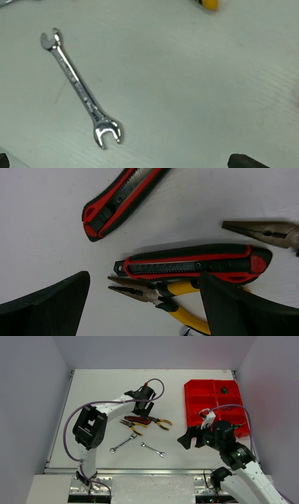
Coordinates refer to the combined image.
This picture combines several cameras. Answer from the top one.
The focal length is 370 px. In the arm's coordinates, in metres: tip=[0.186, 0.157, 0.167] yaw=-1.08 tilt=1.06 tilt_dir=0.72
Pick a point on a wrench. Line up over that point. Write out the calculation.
Wrench: at (81, 89)
Going straight down, the gripper lands at: (202, 165)
Gap right in the image: about -0.117 m
Gap up in the image: about 0.078 m
Image right, in the arm's axes = (cos(yaw), sin(yaw)) = (cos(-1.08), sin(-1.08)) = (0.471, -0.882)
Image up, in the arm's axes = (-sin(yaw), cos(yaw)) = (0.882, 0.471)
Move = gap right * image right + gap up * image up = -0.117 * (0.471, -0.882) + 0.078 * (0.882, 0.471) = (0.014, 0.140) m
Goal = tip + move = (0.186, 0.157) + (0.014, 0.140) = (0.200, 0.297) m
Distance to move = sqrt(0.014^2 + 0.140^2) = 0.141 m
Lined up before the move (within 0.02 m)? 0.141 >= 0.02, so no
